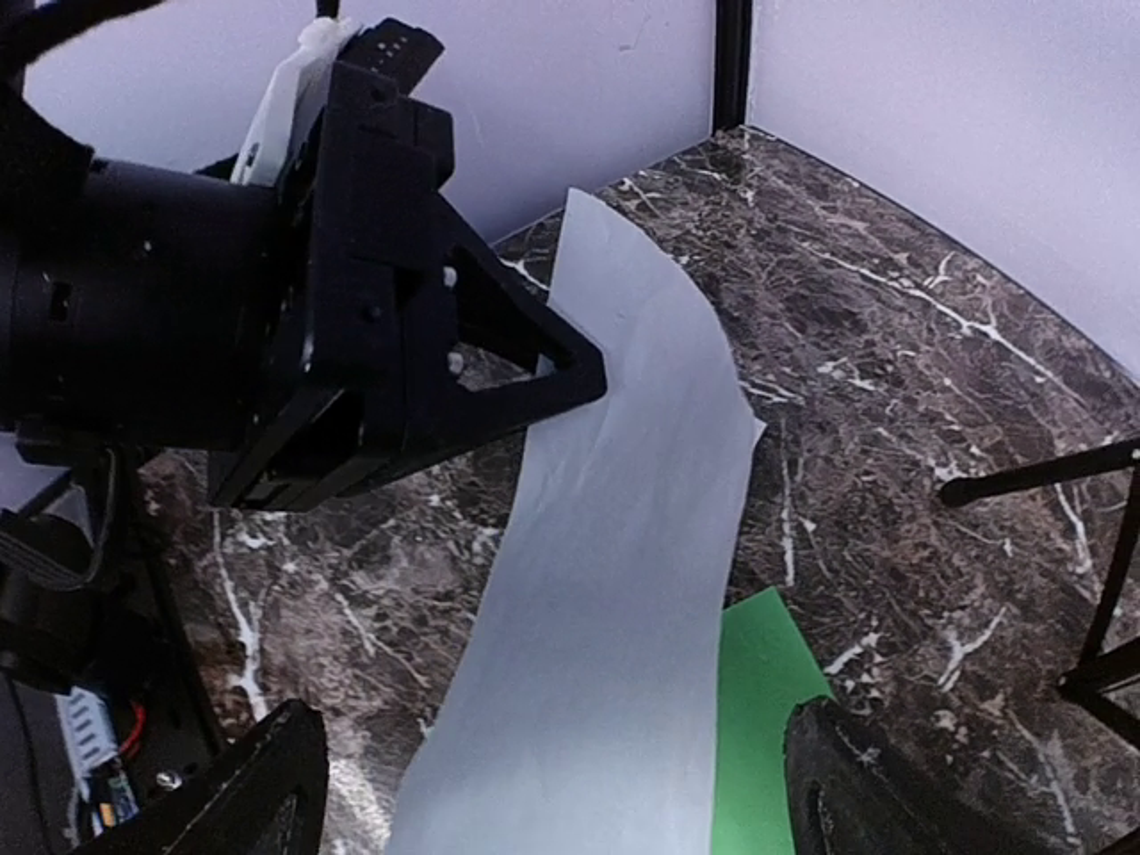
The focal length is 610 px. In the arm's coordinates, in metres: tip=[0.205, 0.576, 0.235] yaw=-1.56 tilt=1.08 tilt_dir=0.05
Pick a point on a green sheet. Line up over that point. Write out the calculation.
Green sheet: pixel (770, 672)
Spot straight below the gripper: (593, 789)
Gap right in the image ~ 0.097 m
Gap up in the image ~ 0.056 m
Image right, in the arm's axes = (cos(yaw), sin(yaw)) = (cos(-1.56), sin(-1.56)) = (0.011, -1.000)
Image up, in the arm's axes = (-sin(yaw), cos(yaw)) = (1.000, 0.011)
Move = gap right * image right + gap up * image up = 0.097 * (0.011, -1.000) + 0.056 * (1.000, 0.011) = (0.057, -0.096) m
Target = tip + move = (0.205, 0.576) + (0.057, -0.096) = (0.262, 0.480) m
Length of the move = sqrt(0.057**2 + (-0.096)**2) = 0.112 m
Lined up already (within 0.02 m)? 0.112 >= 0.02, so no
